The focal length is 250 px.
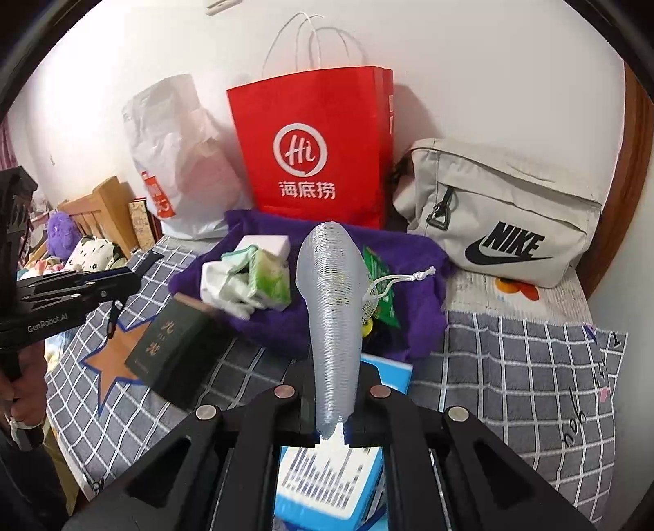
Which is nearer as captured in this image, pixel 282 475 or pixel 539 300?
pixel 282 475

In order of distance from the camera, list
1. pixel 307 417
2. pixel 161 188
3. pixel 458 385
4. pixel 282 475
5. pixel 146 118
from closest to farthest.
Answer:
pixel 307 417
pixel 282 475
pixel 458 385
pixel 146 118
pixel 161 188

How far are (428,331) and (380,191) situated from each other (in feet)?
0.69

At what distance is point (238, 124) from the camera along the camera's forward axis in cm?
32.2

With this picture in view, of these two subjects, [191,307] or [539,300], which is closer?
[191,307]

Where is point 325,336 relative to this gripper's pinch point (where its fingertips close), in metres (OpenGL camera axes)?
(-0.003, 0.018, 0.050)

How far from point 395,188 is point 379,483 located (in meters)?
0.40

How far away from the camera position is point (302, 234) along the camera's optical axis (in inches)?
16.08

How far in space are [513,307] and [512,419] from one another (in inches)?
6.48

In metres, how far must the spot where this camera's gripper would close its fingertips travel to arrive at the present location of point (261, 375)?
0.17

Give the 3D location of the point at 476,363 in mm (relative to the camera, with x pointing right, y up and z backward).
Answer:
(160, -95, -236)

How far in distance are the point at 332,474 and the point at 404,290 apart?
23.4 cm

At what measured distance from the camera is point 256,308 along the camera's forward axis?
1.029ft

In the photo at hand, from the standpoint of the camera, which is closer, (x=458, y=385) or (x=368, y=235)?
(x=458, y=385)

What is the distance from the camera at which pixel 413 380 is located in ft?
0.79

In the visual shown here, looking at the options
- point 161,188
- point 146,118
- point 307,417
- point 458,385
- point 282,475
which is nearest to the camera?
point 307,417

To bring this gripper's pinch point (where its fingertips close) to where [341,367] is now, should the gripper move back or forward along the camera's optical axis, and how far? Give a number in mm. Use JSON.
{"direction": "back", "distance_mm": 55}

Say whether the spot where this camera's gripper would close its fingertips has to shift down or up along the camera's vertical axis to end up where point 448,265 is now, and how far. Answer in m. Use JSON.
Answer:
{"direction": "up", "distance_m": 0.054}

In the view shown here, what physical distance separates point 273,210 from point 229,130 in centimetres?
23.2

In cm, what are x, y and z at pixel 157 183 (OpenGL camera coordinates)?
(-30.0, 16.4, -33.5)

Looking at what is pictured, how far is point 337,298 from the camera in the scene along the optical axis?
0.272 ft

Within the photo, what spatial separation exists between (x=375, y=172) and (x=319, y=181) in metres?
0.09

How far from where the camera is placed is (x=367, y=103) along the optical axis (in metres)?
0.25

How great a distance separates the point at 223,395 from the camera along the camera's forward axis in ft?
0.80

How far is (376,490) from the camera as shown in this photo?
0.537ft

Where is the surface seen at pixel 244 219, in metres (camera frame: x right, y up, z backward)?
(-0.157, 0.106, -0.423)

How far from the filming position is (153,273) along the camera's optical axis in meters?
0.40
